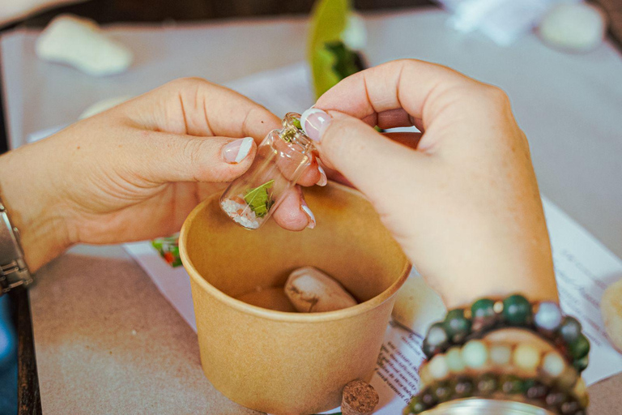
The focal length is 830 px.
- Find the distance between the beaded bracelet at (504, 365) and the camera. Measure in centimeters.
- 33.0 cm
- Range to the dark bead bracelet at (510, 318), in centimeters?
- 33.1 cm
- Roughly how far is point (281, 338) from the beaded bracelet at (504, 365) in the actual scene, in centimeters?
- 9.7 cm
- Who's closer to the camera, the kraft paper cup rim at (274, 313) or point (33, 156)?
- the kraft paper cup rim at (274, 313)
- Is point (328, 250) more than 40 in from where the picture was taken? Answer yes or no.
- no
